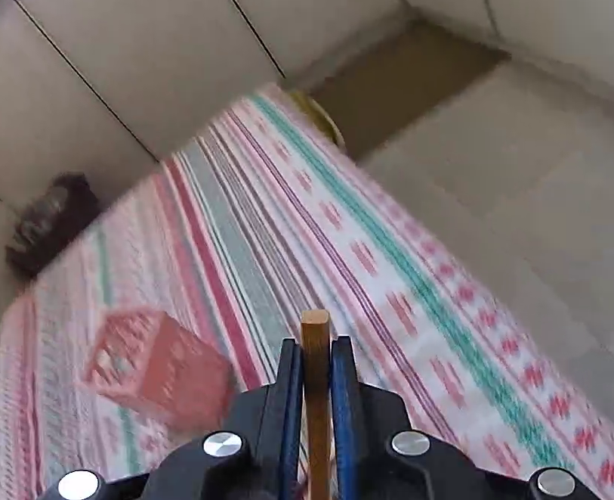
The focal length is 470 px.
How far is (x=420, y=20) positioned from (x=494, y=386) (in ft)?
3.838

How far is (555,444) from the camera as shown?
250 millimetres

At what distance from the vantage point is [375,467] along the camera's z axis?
0.295ft

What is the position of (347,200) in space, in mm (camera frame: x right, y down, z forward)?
(42, -50, 477)

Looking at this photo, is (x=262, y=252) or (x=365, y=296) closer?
(x=365, y=296)

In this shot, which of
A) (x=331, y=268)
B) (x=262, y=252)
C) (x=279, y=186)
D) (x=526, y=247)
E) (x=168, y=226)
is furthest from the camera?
(x=526, y=247)

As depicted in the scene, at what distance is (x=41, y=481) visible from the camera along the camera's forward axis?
0.449 meters

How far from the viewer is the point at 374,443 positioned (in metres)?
0.097

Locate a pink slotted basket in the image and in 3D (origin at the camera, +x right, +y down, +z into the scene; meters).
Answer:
(155,373), at (-0.119, 0.097, 0.345)

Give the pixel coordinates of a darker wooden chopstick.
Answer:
(319, 467)

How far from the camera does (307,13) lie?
1084 millimetres

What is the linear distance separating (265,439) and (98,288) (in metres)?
0.577

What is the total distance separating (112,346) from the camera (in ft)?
1.262

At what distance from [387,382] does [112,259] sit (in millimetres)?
452

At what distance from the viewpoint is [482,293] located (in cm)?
35.3

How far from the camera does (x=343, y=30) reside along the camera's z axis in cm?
115.0

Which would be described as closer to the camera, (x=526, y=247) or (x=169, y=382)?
(x=169, y=382)

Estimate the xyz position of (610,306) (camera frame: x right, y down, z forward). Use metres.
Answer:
(0.432, 0.083, 0.560)

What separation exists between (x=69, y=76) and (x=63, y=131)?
145 mm
